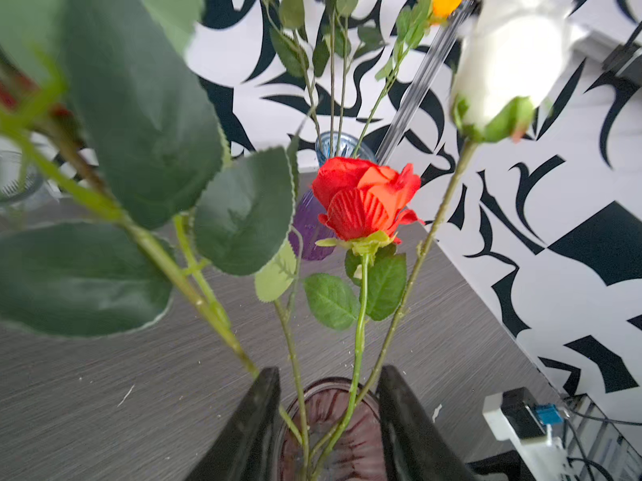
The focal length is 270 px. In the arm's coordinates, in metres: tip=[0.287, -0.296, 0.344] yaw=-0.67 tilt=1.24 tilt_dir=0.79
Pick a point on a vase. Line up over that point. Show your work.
Vase: pixel (329, 405)
Where the gripper would land: (236, 469)
Error right in the image ~ 0.052 m
Error up in the image ~ 0.027 m
Image right, in the arm's axes = (cos(yaw), sin(yaw)) = (cos(-0.67), sin(-0.67)) = (0.784, -0.621)
Image up, in the arm's axes = (-sin(yaw), cos(yaw)) = (0.621, 0.784)
Move = error right * image right + error up * image up = 0.052 * (0.784, -0.621) + 0.027 * (0.621, 0.784) = (0.058, -0.011) m
Target = tip + move = (0.287, -0.296) + (0.058, -0.011) = (0.345, -0.307) m
Length of the move = sqrt(0.058**2 + (-0.011)**2) = 0.059 m
Already lined up (within 0.02 m)? 0.059 >= 0.02, so no
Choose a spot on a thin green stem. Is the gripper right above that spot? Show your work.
Thin green stem: pixel (366, 256)
Where the gripper would land: (236, 469)
Error right in the image ~ 0.042 m
Error up in the image ~ 0.090 m
Image right, in the arm's axes = (cos(yaw), sin(yaw)) = (cos(-0.67), sin(-0.67)) = (0.784, -0.621)
Image up, in the arm's axes = (-sin(yaw), cos(yaw)) = (0.621, 0.784)
Move = error right * image right + error up * image up = 0.042 * (0.784, -0.621) + 0.090 * (0.621, 0.784) = (0.089, 0.044) m
Target = tip + move = (0.287, -0.296) + (0.089, 0.044) = (0.376, -0.252) m
Length of the move = sqrt(0.089**2 + 0.044**2) = 0.099 m
Lined up (within 0.02 m)? 0.099 >= 0.02, so no
